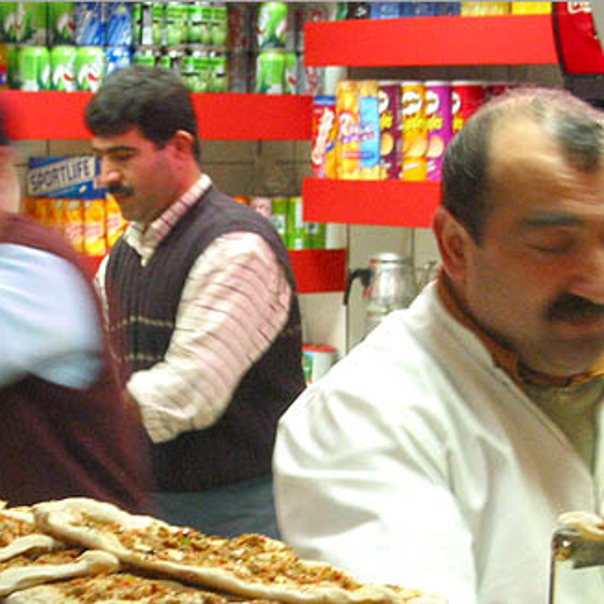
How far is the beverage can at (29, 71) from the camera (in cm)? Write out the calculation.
Opposite edges: (31, 45), (31, 91)
Physical size ~ 14.3 cm
Apparent size = 91 - 45 = 46 px
Focal length ~ 1610 px
Depth = focal length * physical size / apparent size = 1610 * 14.3 / 46 = 500.5 cm
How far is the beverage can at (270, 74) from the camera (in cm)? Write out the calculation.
Opposite edges: (270, 49), (270, 94)
Physical size ~ 15.1 cm
Apparent size = 94 - 49 = 45 px
Depth = focal length * physical size / apparent size = 1610 * 15.1 / 45 = 540.2 cm
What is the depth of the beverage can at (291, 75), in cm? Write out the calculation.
Opposite edges: (293, 51), (292, 94)
Physical size ~ 14.4 cm
Apparent size = sqrt((293 - 292)**2 + (94 - 51)**2) = 43 px
Depth = focal length * physical size / apparent size = 1610 * 14.4 / 43 = 539.2 cm
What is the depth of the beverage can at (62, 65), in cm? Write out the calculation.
Opposite edges: (62, 45), (63, 91)
Physical size ~ 14.4 cm
Apparent size = sqrt((63 - 62)**2 + (91 - 45)**2) = 46 px
Depth = focal length * physical size / apparent size = 1610 * 14.4 / 46 = 504.0 cm
